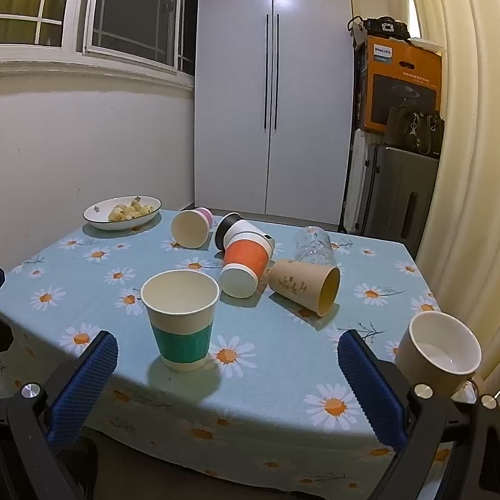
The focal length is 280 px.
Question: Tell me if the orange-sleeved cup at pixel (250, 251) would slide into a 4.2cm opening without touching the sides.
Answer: Nope.

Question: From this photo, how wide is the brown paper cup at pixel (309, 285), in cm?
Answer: The brown paper cup at pixel (309, 285) measures 5.6cm across.

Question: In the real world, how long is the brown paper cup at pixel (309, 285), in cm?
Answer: The actual length of the brown paper cup at pixel (309, 285) is close to 10.1cm.

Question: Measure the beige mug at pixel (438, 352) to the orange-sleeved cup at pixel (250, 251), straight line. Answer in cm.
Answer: Measured in 3D, the distance from the beige mug at pixel (438, 352) to the orange-sleeved cup at pixel (250, 251) is 29.5cm.

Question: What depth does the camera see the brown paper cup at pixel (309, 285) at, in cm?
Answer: The estimated depth of the brown paper cup at pixel (309, 285) from the camera is 33.9cm.

